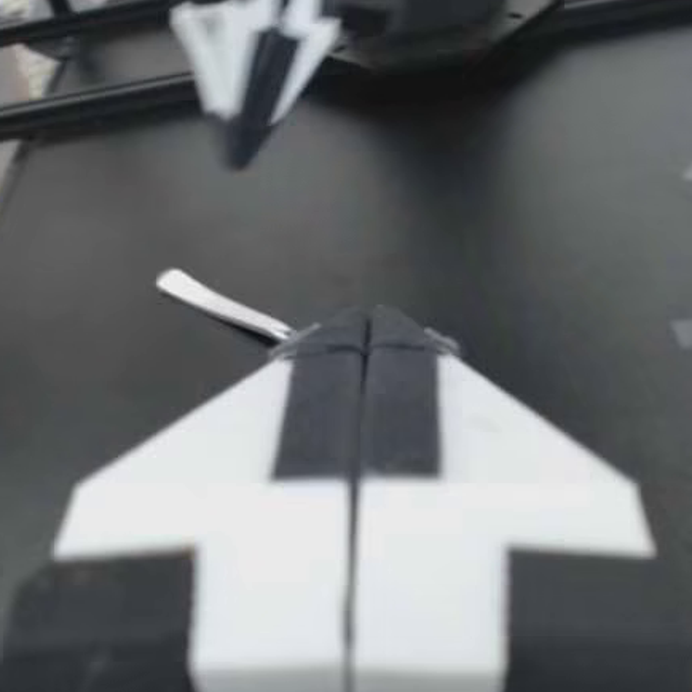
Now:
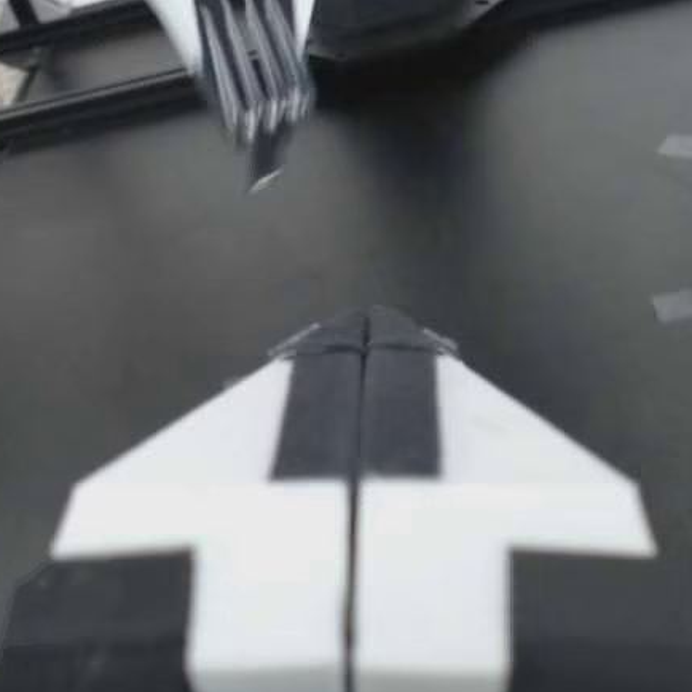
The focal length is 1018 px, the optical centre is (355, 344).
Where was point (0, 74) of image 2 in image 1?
[28, 57]
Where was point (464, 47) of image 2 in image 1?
[495, 59]
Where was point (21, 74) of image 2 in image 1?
[52, 62]
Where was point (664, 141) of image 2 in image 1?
[689, 166]
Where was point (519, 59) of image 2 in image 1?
[548, 74]
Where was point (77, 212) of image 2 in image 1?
[106, 206]
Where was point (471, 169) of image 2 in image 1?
[497, 183]
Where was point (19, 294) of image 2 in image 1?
[48, 285]
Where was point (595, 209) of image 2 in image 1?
[618, 230]
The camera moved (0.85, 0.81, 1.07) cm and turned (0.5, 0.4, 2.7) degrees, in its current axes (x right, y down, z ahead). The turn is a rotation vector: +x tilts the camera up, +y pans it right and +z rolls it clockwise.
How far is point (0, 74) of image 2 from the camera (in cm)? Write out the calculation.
In image 1: (28, 57)
Lens distortion: small
With the camera's turn undone = (28, 57) rotated by (-0.5, -0.4, -2.7) degrees = (8, 82)
Shift in x = 8 - 0 = 8 px, too small to triangulate
Estimated depth ≈ 91.1 cm
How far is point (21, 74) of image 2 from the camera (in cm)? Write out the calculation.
In image 1: (52, 62)
Lens distortion: small
With the camera's turn undone = (52, 62) rotated by (-0.5, -0.4, -2.7) degrees = (32, 86)
Shift in y = 86 - 74 = 12 px
Pixels from centre = 86 - 344 = -258 px
Depth = (focal length * move down - pixels from centre * move ahead) / shift = (1018 * 0.81 - (-258) * 1.07) / 12 = (824.58 - (-276.06)) / 12 = 1100.64 / 12 = 91.7 cm
